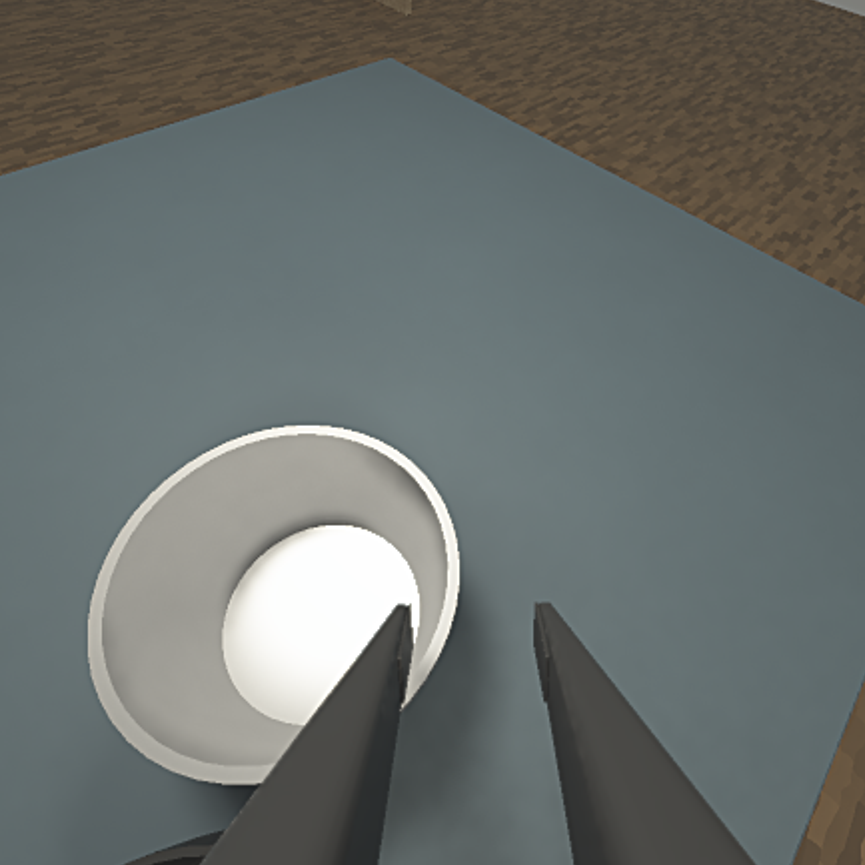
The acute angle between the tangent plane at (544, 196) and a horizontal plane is 0°.
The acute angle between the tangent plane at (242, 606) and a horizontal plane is 0°.
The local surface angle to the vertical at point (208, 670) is 17°.
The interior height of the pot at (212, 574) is 7.2 cm.
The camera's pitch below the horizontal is 57°.
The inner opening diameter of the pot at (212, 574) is 11.5 cm.
